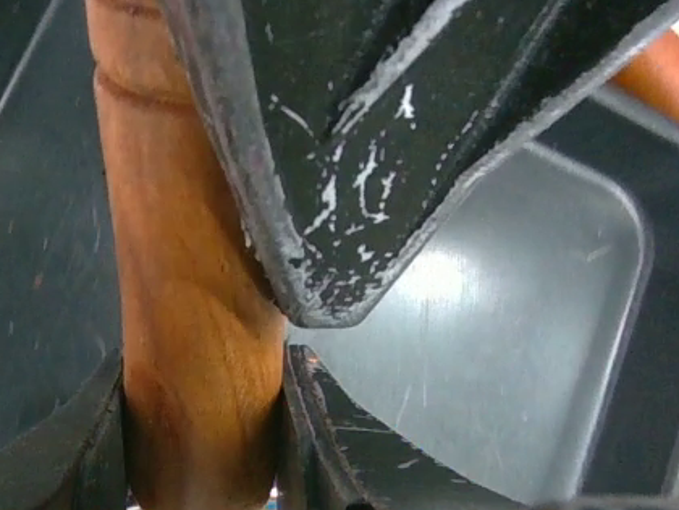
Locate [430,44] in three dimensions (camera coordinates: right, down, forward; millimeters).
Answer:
(8, -20, 71)

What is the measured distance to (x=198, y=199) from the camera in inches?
3.44

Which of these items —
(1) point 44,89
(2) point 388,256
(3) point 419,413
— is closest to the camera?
(2) point 388,256

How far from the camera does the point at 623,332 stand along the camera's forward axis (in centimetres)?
25.0

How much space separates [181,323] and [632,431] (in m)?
0.18

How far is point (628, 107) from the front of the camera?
0.783 feet

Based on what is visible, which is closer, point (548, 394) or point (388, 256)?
point (388, 256)

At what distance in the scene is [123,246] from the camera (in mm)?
94

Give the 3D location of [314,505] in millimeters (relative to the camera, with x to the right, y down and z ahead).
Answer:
(-4, 37, 104)

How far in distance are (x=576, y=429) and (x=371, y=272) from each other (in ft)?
0.56

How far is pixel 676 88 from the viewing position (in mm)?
242

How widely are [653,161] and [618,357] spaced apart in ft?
0.21

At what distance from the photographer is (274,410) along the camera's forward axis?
11.8 centimetres

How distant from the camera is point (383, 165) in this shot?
3.22 inches

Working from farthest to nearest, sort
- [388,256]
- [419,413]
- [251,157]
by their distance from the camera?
[419,413]
[388,256]
[251,157]

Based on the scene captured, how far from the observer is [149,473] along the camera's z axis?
11.5 centimetres

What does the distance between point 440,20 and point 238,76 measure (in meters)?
0.02

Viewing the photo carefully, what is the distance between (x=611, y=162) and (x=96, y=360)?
0.589 ft

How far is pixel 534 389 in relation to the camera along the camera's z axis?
23.7 cm

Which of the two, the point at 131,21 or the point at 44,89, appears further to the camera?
the point at 44,89

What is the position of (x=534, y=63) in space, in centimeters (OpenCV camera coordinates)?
(2.0, -2.0, 8.0)

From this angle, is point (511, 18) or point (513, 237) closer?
point (511, 18)

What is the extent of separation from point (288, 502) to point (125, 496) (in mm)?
29
